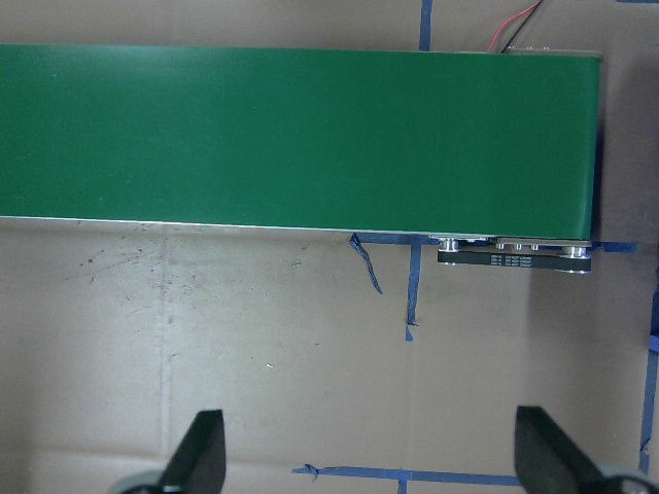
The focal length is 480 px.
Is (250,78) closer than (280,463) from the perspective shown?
Yes

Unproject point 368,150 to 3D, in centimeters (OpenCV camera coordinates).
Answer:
(3.1, -8.1, 40.3)

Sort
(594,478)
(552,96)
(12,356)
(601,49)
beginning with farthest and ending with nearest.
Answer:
(12,356) > (601,49) > (552,96) > (594,478)

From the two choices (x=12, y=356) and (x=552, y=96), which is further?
(x=12, y=356)

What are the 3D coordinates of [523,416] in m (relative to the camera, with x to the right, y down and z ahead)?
(0.056, 0.049, 0.139)

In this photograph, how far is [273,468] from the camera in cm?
49.3

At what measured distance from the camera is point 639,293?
46.7 cm

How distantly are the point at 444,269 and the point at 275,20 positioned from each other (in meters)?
0.297

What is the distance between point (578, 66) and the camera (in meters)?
0.392

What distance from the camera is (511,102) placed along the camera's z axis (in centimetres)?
39.6

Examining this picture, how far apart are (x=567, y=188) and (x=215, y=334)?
0.355 m

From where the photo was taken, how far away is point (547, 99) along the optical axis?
1.294 feet

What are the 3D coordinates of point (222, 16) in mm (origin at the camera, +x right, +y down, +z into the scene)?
(-107, -227, 472)

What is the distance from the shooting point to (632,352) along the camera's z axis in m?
0.470

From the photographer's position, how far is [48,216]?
41.7cm

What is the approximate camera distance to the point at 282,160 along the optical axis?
406 millimetres

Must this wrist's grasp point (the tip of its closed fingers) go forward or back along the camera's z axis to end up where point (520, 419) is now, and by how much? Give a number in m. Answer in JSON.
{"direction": "back", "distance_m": 0.020}

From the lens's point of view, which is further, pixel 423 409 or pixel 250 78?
pixel 423 409

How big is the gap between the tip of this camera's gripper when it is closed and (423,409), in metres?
0.349

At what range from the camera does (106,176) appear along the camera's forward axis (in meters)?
0.413

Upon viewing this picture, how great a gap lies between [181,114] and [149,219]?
0.308 feet

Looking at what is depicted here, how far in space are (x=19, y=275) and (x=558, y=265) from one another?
20.57 inches

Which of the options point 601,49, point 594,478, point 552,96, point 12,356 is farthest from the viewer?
point 12,356

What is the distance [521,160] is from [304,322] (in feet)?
0.830

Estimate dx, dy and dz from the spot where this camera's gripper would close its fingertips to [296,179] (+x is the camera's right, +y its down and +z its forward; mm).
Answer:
(-42, -115, 246)

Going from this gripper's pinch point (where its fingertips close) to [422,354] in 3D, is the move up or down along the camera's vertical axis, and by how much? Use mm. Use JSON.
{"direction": "down", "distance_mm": 50}

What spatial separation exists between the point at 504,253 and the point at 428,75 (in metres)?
0.163
